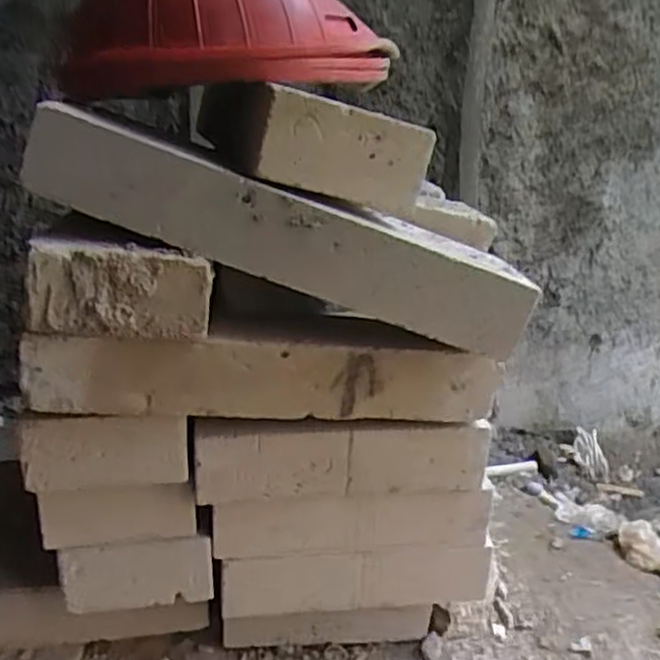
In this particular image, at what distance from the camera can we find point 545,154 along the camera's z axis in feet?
7.193

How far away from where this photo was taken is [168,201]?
773 mm

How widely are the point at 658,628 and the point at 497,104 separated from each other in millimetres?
1555

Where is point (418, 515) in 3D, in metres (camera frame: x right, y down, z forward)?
(0.126, 0.264, 0.989)

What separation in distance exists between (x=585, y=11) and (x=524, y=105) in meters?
0.309

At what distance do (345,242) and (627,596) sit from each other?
2.802 feet

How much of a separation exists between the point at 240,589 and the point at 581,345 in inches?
67.91

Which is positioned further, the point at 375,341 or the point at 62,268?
the point at 375,341

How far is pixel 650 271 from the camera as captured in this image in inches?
94.58

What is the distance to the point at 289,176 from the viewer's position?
83.3cm

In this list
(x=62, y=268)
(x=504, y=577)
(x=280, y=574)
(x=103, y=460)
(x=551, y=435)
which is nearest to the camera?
(x=62, y=268)

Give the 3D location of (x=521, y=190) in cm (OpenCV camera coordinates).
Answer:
(60.8, -44.5, 220.8)

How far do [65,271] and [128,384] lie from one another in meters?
0.152

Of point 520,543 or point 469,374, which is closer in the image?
point 469,374

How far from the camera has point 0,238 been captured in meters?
1.949

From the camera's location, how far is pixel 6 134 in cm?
184.9

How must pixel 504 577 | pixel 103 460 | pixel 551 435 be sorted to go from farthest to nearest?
pixel 551 435
pixel 504 577
pixel 103 460

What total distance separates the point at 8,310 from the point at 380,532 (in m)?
1.414

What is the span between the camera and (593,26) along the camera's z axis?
2101 millimetres

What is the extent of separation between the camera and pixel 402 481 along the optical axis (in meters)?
0.966

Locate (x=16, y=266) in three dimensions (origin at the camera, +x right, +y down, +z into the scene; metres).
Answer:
(-0.885, -0.179, 1.962)

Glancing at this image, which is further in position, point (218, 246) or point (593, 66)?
point (593, 66)

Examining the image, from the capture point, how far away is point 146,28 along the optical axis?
79.3 centimetres
